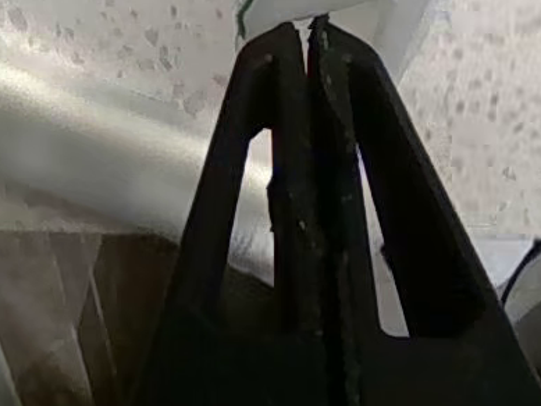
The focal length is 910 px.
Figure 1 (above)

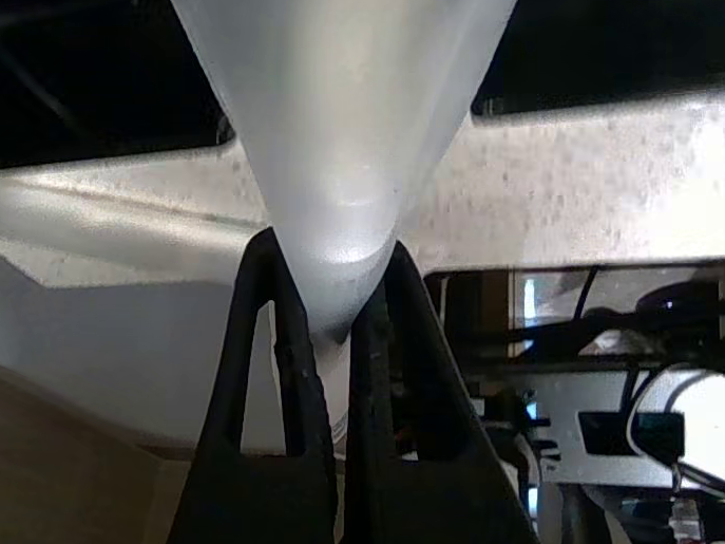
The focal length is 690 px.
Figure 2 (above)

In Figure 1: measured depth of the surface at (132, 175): 20.6 centimeters
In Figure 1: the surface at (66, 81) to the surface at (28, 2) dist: 2.0 centimeters
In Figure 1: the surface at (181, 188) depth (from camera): 20.7 centimeters
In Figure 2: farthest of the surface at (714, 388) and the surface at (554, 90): the surface at (714, 388)
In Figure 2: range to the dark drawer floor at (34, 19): 15.0 centimeters
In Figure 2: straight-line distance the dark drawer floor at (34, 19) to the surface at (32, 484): 160.1 centimeters
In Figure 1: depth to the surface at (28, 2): 18.9 centimeters
